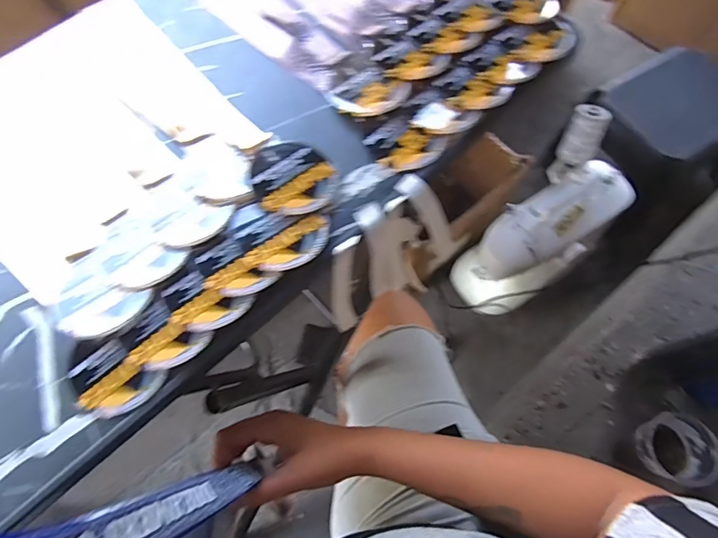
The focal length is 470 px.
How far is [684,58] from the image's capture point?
3.519ft

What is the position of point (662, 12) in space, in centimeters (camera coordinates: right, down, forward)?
(88.7, -75.1, 139.1)

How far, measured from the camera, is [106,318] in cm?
34.7

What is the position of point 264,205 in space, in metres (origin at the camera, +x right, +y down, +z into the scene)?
(-0.076, -0.051, 0.382)

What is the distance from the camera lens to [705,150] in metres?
1.161

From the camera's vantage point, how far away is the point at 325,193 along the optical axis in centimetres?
39.4

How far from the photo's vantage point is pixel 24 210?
409 mm

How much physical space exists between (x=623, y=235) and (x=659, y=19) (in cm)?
72.1

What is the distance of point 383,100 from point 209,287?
22.3 centimetres

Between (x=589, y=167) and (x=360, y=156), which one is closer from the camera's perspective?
(x=360, y=156)

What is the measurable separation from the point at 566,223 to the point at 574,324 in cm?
29.3

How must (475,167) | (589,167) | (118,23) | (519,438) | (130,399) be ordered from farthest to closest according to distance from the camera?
(475,167)
(589,167)
(519,438)
(118,23)
(130,399)

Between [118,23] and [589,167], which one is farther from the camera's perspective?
[589,167]

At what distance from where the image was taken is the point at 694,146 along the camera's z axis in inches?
46.10

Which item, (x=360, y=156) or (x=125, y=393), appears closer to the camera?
(x=125, y=393)

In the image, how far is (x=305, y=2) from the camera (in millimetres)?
490

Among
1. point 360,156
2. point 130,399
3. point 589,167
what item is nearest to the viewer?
point 130,399

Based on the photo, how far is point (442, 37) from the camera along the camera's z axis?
0.453 m

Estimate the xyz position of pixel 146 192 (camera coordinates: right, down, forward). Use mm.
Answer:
(-182, -66, 407)

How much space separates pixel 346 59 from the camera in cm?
45.2

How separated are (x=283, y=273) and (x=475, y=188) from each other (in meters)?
0.847

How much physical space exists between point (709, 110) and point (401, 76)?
103.5 cm

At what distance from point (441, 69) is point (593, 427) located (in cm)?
51.6
